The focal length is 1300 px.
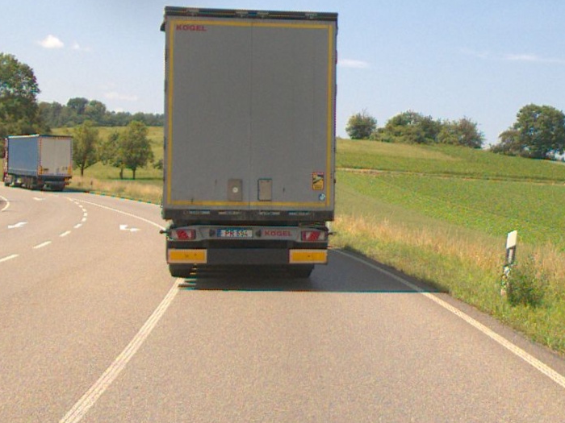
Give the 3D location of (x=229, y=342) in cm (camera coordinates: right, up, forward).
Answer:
(-51, -123, 1293)

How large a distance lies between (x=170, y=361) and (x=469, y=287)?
28.1 ft

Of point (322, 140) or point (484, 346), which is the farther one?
point (322, 140)

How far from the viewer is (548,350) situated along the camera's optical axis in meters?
12.5

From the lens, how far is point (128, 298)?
58.1ft

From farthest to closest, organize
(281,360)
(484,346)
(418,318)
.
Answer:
(418,318) → (484,346) → (281,360)

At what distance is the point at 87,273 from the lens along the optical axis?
22772 mm

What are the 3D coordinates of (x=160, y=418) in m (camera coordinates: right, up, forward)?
(-0.80, -1.31, 8.74)

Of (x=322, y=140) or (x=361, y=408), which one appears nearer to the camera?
(x=361, y=408)

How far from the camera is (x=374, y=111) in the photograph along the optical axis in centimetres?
1895

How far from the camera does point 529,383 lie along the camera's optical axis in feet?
33.8

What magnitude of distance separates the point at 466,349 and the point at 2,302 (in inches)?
273

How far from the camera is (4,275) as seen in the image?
2200 centimetres

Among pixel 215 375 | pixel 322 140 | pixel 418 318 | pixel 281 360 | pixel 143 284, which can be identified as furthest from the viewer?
pixel 143 284

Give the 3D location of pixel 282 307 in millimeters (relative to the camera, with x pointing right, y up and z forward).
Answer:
(-1, -1175, 16871)

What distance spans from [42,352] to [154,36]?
7373 millimetres

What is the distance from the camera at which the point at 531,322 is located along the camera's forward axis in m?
14.4

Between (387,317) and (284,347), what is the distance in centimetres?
330

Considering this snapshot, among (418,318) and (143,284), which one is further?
(143,284)

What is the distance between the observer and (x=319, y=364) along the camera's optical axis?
11.3m

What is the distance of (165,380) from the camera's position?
33.9 ft

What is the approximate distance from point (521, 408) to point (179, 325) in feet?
19.4

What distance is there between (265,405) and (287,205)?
31.3 ft
